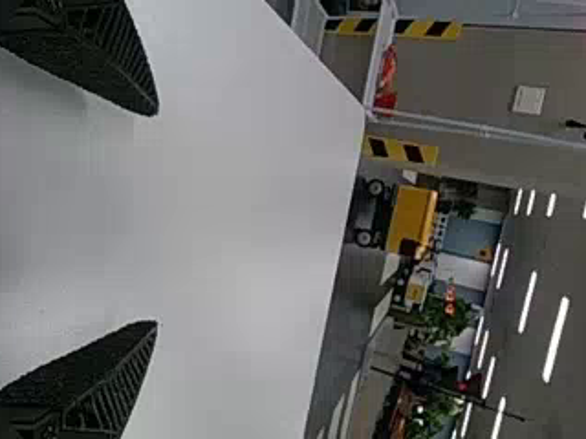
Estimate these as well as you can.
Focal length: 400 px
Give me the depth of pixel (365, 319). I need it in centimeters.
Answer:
Somewhere near 581.5 cm.
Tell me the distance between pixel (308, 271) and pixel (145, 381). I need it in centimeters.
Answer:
~27.1 cm
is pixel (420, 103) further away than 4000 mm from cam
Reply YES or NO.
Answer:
NO
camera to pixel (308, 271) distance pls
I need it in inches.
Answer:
I'd say 19.5 in.
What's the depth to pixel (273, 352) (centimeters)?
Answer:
Looks like 44.1 cm.
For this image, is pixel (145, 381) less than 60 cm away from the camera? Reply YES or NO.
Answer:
YES
